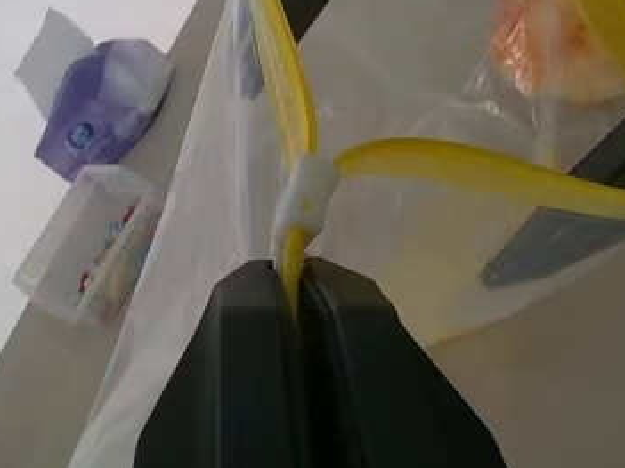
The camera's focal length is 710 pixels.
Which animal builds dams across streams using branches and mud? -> Beavers build dams from branches and mud.
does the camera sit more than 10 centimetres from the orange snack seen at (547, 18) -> yes
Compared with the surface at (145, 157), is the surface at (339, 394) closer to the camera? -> yes
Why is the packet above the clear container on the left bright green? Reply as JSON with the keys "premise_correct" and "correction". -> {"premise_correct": false, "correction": "The packet above the clear container is purple and white, not bright green."}
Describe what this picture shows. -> A dark gripper is holding a yellow strip on a clear plastic bag, with a purple-and-white packet and a clear plastic container lying off to the left.
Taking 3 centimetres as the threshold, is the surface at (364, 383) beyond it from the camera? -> yes
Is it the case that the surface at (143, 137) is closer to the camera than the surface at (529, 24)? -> no
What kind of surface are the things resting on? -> They appear to be on a plain, light grey surface with a white area beside it.
